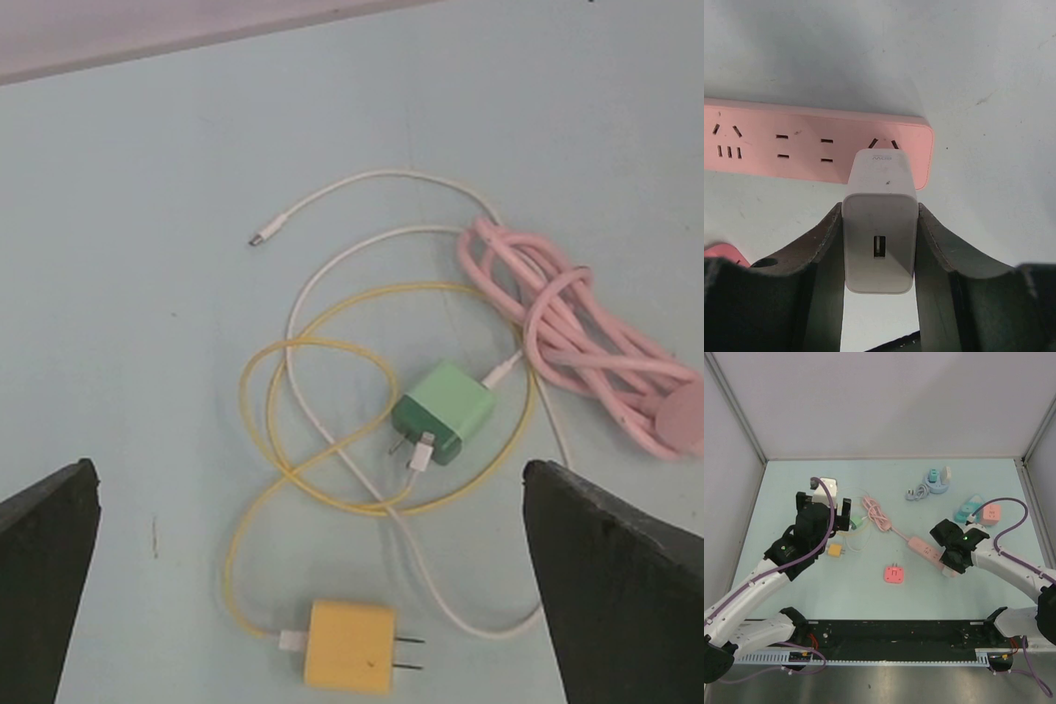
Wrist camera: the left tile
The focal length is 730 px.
* **width of the yellow plug at x=349, y=647 (centimeters):** 4.3
* **the green plug at x=445, y=414 depth estimate (centimeters):** 39.1
